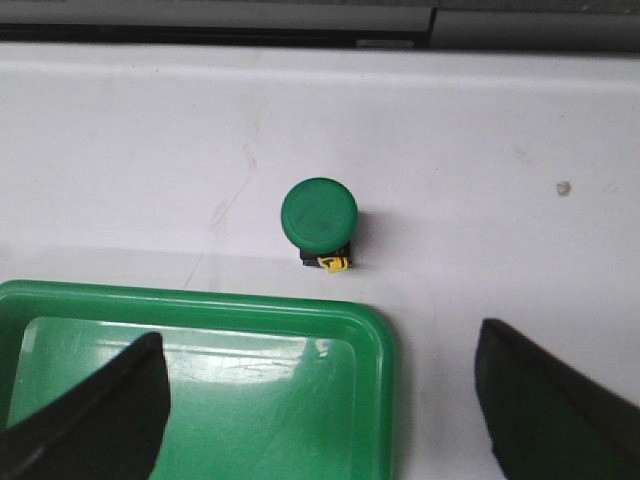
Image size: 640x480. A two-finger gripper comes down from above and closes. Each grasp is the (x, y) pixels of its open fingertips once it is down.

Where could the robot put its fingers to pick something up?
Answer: [[270, 243], [376, 210]]

